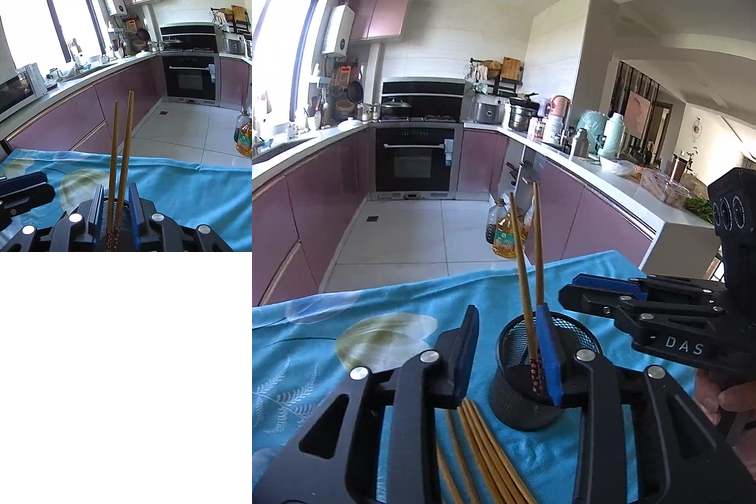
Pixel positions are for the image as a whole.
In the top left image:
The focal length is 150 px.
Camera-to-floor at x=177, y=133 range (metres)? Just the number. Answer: 1.66
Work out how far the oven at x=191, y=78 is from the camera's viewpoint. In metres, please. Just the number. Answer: 2.03
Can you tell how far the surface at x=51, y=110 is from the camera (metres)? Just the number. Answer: 0.84
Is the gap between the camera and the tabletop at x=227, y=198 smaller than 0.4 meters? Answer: yep
